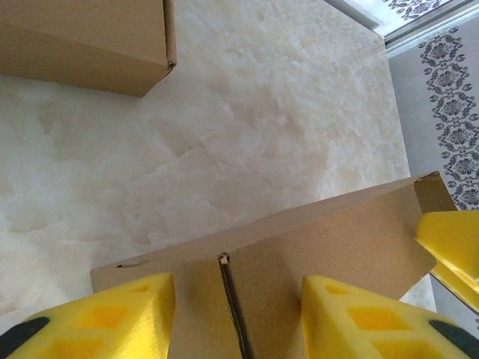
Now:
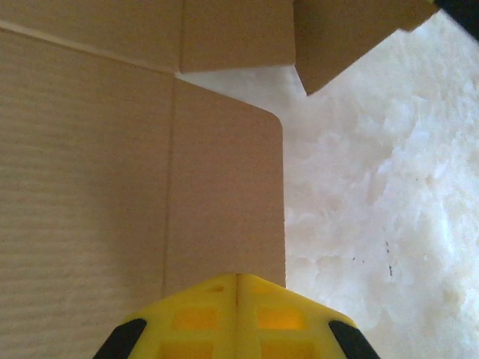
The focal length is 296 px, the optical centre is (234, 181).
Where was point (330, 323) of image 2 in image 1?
on the gripper
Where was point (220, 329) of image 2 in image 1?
on the gripper
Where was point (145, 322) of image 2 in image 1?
on the gripper
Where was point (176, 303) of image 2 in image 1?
on the gripper
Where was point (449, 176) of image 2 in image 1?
hidden
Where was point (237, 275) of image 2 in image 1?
on the gripper
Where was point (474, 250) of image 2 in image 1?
hidden
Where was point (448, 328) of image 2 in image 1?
out of view
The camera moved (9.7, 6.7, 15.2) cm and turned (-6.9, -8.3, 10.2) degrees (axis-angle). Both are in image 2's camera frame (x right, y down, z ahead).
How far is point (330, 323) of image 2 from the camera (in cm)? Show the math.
Same point in image 1: it moves with the camera, so can't triangulate
Depth by eye ≈ 6.3 cm
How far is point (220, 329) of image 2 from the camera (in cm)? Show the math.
Same point in image 1: it moves with the camera, so can't triangulate
Depth by eye ≈ 6.1 cm
